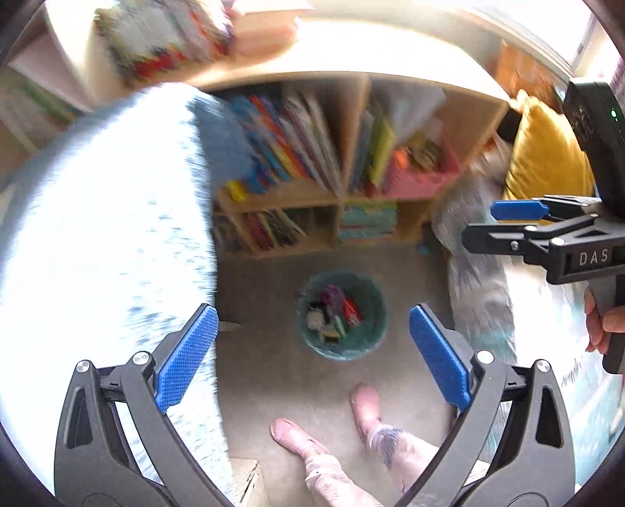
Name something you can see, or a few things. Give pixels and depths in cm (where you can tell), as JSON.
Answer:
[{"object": "yellow cushion", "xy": [547, 160]}, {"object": "grey carpet", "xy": [274, 351], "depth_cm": 86.7}, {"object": "wooden bookshelf", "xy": [340, 195], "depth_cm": 59.8}, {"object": "teal wastebasket", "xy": [367, 343], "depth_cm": 61.4}]

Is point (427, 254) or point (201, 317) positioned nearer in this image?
point (201, 317)

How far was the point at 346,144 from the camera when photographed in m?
0.43

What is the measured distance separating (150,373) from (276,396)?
0.92 metres

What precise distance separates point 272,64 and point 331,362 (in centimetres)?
92.5

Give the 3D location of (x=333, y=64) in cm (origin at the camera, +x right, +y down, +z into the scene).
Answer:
(2.8, -25.2, 26.4)

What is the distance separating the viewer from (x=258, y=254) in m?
0.98

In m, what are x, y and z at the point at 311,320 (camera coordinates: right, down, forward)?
(-0.005, 0.235, 0.747)

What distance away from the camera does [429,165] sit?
1.746ft

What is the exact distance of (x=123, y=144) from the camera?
0.18m

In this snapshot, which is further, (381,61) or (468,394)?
(381,61)

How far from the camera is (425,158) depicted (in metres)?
0.53

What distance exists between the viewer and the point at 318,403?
0.79 m

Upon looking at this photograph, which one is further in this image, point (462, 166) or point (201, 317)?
point (462, 166)

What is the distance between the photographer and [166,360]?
0.227ft

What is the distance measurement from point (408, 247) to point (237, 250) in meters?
0.73

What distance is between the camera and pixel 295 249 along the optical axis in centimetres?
99.1

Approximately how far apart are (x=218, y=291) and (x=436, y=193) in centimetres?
88.4
